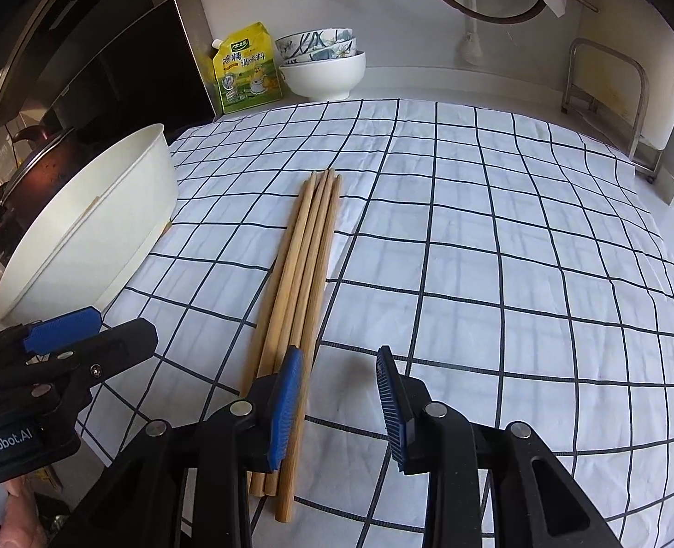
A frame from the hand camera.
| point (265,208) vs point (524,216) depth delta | 2 in. |
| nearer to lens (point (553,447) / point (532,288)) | Point (553,447). |
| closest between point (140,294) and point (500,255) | Point (500,255). |
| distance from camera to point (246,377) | 5 in. |
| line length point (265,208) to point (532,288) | 8 in. |
